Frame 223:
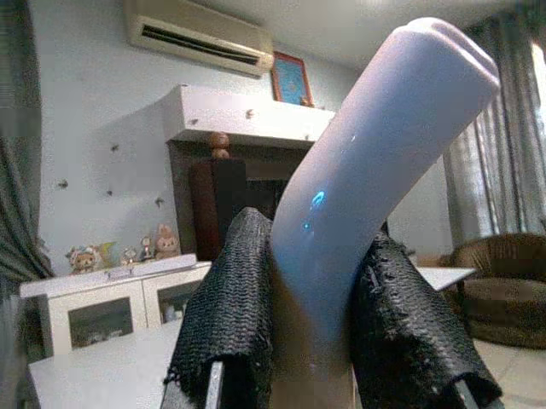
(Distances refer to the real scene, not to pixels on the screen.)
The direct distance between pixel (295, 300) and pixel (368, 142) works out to 4 cm.
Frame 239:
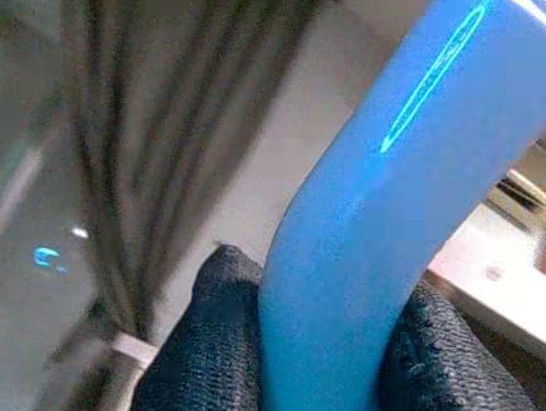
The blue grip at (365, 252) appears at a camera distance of 7 cm.
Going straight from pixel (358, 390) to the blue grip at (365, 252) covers 2 cm.
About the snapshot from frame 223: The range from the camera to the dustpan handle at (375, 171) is 7 cm.
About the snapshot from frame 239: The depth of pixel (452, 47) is 7 cm.
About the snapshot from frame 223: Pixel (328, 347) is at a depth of 7 cm.
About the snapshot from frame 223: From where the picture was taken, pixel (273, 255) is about 8 cm away.
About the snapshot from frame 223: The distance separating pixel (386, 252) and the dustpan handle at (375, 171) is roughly 2 cm.
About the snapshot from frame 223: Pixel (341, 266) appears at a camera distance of 7 cm.
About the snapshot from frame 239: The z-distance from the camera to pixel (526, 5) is 7 cm.
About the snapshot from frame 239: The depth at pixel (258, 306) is 8 cm.
